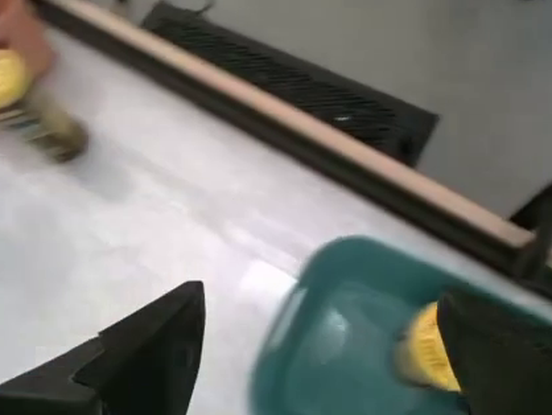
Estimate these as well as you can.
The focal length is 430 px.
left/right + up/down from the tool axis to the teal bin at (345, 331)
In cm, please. 3.8 centimeters to the right, 14.6 centimeters down
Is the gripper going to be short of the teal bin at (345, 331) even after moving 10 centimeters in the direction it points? yes
